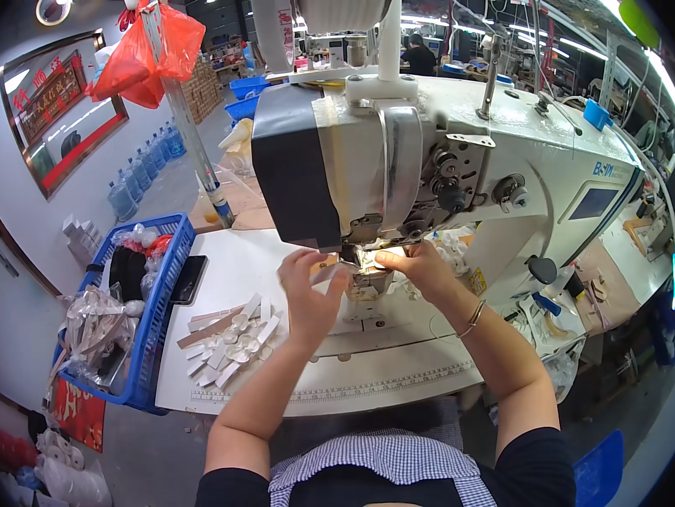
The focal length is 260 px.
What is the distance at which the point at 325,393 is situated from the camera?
41.4 centimetres

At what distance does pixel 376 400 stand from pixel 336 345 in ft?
0.44

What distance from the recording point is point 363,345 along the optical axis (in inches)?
18.56

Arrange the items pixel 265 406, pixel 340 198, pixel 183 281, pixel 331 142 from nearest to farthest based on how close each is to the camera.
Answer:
pixel 331 142 → pixel 340 198 → pixel 265 406 → pixel 183 281

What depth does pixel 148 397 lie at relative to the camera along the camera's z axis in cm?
40.7

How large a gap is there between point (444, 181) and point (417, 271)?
0.513ft

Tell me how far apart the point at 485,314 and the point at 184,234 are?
78.4cm

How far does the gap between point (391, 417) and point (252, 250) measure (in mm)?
572

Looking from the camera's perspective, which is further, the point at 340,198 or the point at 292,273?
the point at 292,273

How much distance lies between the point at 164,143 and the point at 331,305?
3.75 meters

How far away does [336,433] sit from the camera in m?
0.52

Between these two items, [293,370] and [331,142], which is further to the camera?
[293,370]

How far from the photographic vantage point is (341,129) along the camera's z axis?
156 mm

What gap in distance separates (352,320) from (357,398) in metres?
0.15

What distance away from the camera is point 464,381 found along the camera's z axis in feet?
1.34

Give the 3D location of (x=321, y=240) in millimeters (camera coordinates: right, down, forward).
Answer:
(-15, -12, 244)

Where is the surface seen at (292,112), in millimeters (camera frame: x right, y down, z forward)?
(-30, -98, 158)

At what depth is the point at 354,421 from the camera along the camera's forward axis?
501 mm

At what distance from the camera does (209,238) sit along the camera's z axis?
0.71 m

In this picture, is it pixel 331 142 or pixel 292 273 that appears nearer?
pixel 331 142

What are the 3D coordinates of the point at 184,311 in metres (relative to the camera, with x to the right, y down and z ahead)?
(-0.374, 0.142, 0.543)

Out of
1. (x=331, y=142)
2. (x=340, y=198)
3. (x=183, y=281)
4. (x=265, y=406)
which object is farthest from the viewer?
(x=183, y=281)

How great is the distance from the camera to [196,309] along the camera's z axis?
55.2 centimetres
